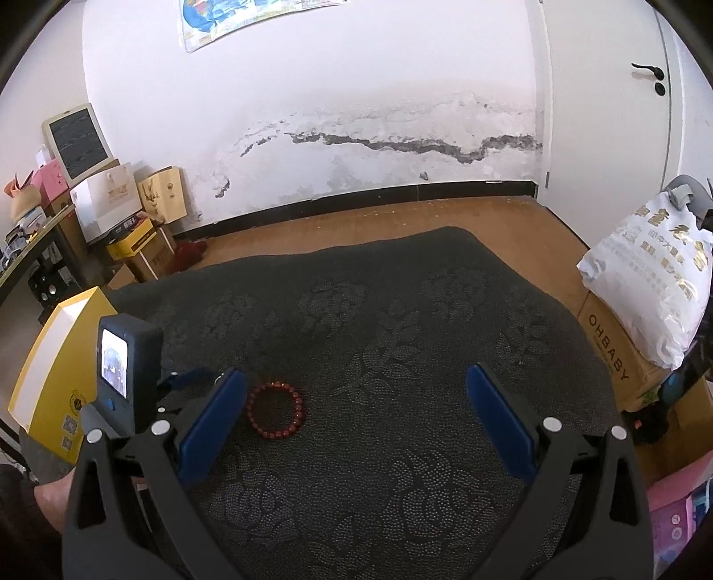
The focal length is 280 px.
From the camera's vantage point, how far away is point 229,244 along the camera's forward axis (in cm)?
155.6

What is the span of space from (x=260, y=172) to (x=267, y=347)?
142.3 centimetres

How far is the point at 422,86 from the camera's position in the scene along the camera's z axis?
3.637ft

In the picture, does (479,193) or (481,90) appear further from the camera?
(479,193)

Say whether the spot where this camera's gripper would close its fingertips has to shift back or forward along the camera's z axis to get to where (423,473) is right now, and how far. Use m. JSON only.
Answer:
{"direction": "forward", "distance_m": 0.058}

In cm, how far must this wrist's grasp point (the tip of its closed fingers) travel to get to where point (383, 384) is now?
14.5

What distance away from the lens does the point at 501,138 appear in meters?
1.254

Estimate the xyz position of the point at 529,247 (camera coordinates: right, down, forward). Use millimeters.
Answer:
(805, -209, 1091)

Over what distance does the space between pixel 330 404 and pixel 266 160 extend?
1.505 metres

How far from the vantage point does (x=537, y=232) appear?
46.06 inches

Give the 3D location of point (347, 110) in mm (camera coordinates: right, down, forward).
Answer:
(-56, -961, 1214)

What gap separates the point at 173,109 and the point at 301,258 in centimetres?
158.0

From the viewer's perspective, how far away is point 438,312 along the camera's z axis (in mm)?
319

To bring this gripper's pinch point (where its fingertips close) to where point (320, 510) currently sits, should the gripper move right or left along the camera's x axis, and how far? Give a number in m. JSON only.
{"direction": "left", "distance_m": 0.033}

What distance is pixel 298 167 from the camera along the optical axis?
1.418 meters

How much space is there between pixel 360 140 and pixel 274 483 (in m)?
1.513

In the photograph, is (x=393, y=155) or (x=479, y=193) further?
(x=479, y=193)

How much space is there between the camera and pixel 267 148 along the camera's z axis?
1332 millimetres

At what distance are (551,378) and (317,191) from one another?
153.4 cm

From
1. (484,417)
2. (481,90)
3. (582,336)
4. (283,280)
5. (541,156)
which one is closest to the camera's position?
(484,417)

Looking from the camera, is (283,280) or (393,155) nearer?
(283,280)

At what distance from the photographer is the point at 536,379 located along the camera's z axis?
227 millimetres

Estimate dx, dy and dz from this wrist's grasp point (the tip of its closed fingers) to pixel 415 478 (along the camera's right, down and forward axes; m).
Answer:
(0.046, 0.118, 0.056)

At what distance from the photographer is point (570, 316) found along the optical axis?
0.272 m

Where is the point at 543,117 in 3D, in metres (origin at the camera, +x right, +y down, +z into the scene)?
(1.074, -1.009, 1.055)

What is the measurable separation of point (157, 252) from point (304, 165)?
102.8 centimetres

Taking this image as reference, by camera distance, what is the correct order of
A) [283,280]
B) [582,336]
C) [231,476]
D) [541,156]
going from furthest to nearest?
[541,156] → [283,280] → [582,336] → [231,476]
